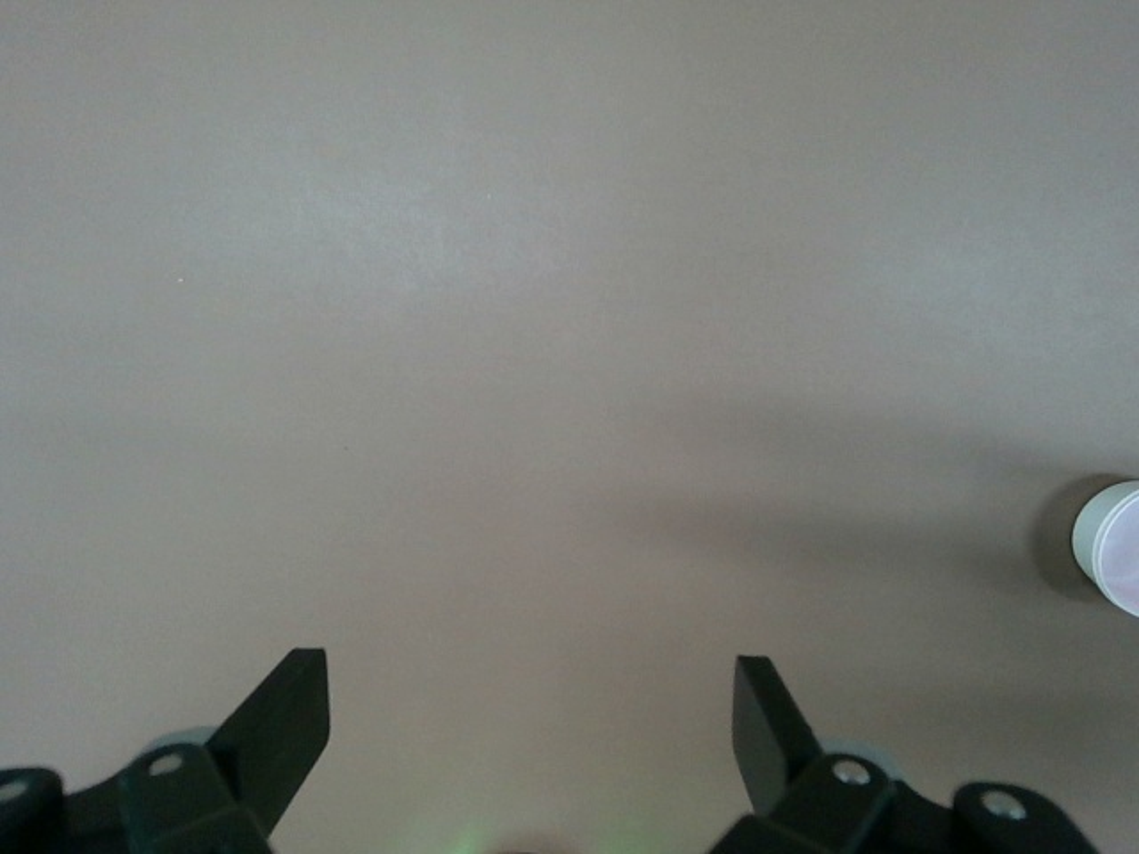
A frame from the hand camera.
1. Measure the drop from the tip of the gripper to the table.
17.9 in
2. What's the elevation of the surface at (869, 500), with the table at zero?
0.0 in
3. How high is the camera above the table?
23.8 in
